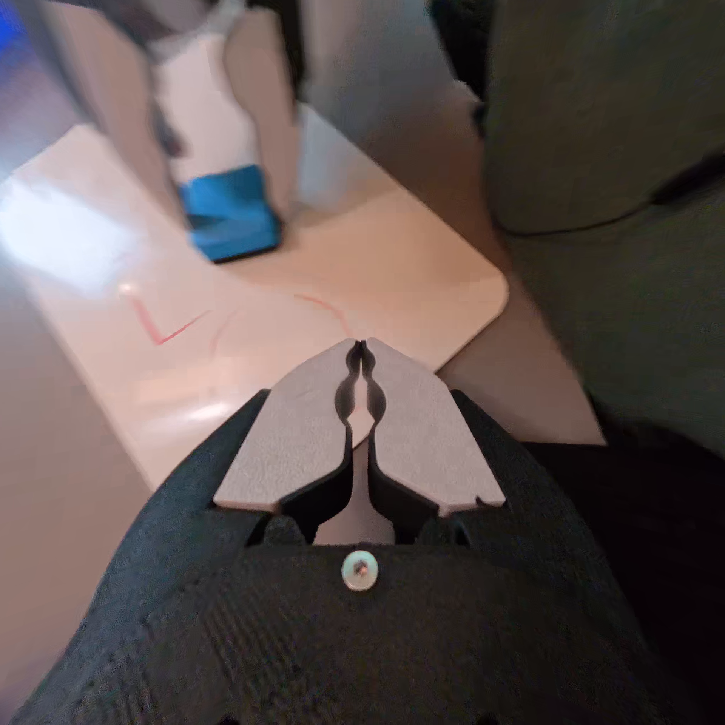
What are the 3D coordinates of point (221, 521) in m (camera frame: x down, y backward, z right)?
(0.032, -0.061, -0.028)

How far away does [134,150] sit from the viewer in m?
0.144

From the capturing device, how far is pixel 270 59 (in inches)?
5.17

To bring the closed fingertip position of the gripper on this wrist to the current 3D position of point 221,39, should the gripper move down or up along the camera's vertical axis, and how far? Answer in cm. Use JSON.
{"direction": "up", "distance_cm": 12.2}

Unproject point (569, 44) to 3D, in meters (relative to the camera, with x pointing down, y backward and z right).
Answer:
(-0.142, -0.136, 0.093)

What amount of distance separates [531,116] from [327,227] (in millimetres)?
122

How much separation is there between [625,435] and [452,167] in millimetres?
191

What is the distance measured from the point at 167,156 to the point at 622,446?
27.1 centimetres

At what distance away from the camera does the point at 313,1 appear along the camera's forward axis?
9.70 inches

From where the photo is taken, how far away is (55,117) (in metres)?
0.242

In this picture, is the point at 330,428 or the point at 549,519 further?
the point at 330,428

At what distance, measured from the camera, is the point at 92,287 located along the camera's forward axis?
0.673 feet

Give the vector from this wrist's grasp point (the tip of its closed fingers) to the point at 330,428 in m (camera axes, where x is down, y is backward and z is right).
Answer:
(0.026, 0.063, -0.008)

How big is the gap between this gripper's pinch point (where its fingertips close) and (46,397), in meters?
0.206

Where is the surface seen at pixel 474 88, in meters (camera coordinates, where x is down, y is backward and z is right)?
(-0.193, -0.214, 0.079)

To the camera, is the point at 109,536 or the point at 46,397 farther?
the point at 46,397

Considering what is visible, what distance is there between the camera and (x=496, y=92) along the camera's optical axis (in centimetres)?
16.3

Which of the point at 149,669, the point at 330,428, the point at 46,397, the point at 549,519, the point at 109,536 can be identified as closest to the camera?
the point at 149,669

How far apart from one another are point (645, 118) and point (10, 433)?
36.2 centimetres

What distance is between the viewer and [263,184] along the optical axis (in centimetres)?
18.6

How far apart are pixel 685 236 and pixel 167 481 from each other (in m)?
0.188

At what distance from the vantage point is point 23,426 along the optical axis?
188 millimetres

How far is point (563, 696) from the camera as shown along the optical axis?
1.50 inches

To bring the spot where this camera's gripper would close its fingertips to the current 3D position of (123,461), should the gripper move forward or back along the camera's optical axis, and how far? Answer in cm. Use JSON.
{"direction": "forward", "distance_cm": 3.4}

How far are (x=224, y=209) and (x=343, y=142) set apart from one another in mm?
99

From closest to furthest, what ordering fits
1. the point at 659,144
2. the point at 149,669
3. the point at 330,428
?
the point at 149,669 < the point at 330,428 < the point at 659,144

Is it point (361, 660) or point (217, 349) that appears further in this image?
point (217, 349)
